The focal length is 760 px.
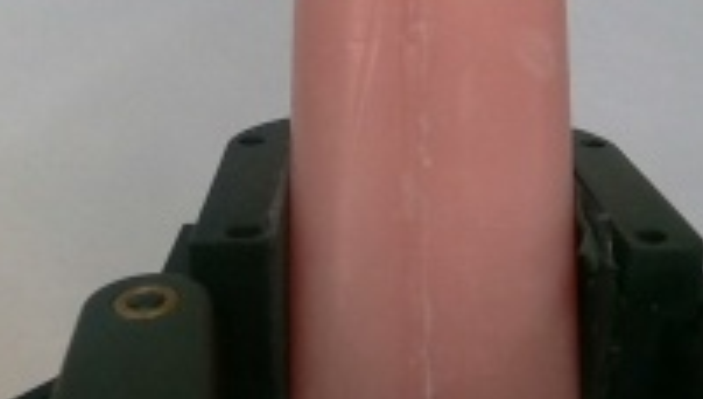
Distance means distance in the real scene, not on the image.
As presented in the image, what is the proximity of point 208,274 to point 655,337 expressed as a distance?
4.6cm

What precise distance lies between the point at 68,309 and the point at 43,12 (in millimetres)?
91

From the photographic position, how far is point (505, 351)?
7.5 centimetres

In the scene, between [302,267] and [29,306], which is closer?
[302,267]

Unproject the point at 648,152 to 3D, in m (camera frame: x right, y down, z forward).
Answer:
(0.084, -0.013, 0.212)

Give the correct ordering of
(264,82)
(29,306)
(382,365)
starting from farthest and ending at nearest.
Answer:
(264,82) → (29,306) → (382,365)

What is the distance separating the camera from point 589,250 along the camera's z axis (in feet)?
0.267

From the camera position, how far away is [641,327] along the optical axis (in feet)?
0.251

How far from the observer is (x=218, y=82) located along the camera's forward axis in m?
0.219

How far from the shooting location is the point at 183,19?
226 mm

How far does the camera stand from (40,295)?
19.9 centimetres

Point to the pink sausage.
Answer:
(431,257)

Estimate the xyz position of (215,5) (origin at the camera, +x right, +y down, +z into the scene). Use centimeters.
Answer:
(-4.1, -5.8, 22.7)

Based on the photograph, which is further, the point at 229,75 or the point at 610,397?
the point at 229,75

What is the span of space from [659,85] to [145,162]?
14.8 centimetres

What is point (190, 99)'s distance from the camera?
0.217 m

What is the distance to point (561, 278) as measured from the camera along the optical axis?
0.262ft
